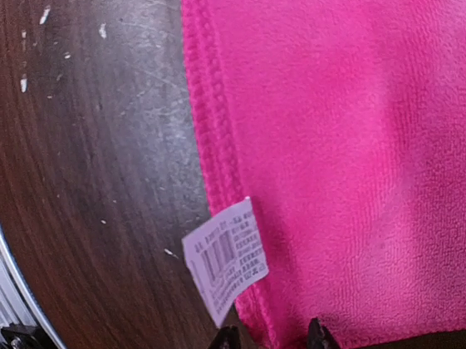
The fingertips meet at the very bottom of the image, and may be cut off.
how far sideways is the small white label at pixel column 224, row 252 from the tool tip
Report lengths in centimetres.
1.4 cm to the left.

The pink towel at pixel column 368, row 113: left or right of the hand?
Right.

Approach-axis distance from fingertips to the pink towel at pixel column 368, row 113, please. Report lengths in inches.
0.6 in.

